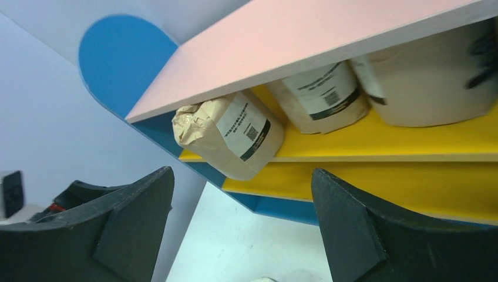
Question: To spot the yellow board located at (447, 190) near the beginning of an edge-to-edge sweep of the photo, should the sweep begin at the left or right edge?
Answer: Right

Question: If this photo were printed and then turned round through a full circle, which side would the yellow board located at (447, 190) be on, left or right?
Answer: Right

